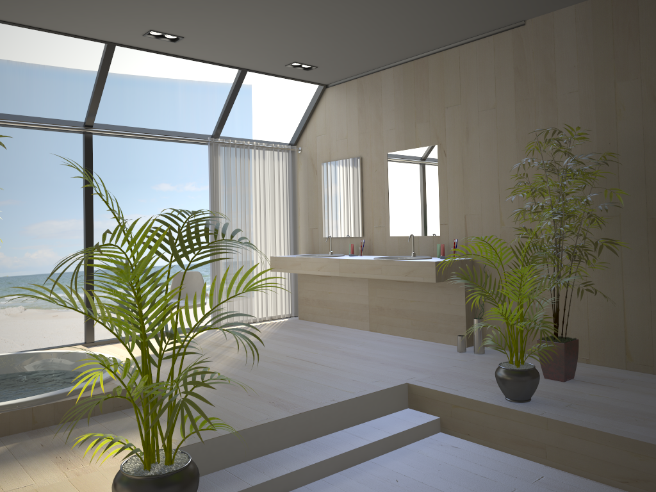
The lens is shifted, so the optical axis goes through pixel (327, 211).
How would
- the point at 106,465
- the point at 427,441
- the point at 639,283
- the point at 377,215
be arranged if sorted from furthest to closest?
the point at 377,215, the point at 639,283, the point at 427,441, the point at 106,465

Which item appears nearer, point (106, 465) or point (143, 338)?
point (143, 338)

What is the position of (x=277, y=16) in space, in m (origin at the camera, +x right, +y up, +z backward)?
(-0.40, 1.55, -4.48)

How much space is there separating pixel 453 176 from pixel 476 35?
127 cm

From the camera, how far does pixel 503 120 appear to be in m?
4.85

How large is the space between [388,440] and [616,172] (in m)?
2.52

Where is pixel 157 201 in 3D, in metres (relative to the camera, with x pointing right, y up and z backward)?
(-4.79, 0.30, -15.97)

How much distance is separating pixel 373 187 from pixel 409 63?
4.31 ft

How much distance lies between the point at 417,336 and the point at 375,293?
66 cm

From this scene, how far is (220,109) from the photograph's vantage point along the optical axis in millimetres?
16762

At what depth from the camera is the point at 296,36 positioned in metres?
4.96

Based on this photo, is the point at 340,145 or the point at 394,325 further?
the point at 340,145

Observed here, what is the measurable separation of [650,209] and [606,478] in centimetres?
194

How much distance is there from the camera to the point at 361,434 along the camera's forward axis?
3.39 metres

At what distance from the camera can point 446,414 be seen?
3.63 meters

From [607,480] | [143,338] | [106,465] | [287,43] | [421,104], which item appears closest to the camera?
[143,338]

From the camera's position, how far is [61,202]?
14.8 meters

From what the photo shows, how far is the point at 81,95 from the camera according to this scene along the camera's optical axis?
15163 millimetres

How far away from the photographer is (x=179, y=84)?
1635 centimetres

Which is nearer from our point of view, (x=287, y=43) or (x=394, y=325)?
(x=287, y=43)

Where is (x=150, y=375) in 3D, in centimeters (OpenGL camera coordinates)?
(-64, -59, -206)

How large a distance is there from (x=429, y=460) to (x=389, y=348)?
1.83 meters

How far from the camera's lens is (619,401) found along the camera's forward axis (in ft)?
11.0
